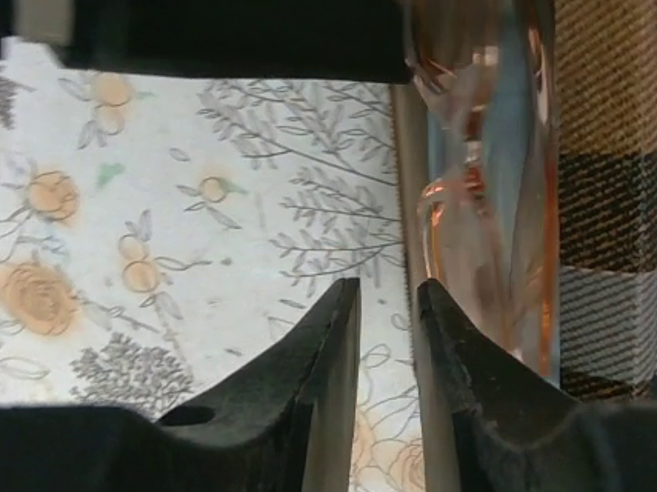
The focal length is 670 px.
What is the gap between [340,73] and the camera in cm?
15.1

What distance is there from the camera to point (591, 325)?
0.10 meters

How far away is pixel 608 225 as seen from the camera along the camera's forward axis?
0.302 feet

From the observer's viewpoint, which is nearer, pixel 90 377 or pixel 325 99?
pixel 325 99

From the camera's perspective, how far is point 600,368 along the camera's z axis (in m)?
0.10

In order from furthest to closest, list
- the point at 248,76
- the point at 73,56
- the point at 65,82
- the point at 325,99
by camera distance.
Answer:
the point at 65,82
the point at 325,99
the point at 248,76
the point at 73,56

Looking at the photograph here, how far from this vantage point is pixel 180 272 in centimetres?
21.9

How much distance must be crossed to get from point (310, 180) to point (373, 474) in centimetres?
10.1

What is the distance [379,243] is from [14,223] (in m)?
0.12

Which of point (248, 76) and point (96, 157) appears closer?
point (248, 76)

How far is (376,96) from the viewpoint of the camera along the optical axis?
0.18 meters

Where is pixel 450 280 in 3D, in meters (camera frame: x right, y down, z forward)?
(0.035, 0.010, 0.190)

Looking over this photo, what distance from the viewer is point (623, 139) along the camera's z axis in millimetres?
88

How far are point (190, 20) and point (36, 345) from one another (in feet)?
0.54

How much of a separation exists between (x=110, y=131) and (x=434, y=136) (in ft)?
0.33

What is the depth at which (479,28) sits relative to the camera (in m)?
0.16

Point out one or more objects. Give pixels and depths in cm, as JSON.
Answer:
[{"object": "case", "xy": [631, 66], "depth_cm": 8.5}, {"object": "sunglasses", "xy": [470, 66], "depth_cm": 16.5}]

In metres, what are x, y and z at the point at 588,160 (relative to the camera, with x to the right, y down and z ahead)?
(0.037, -0.012, 0.091)
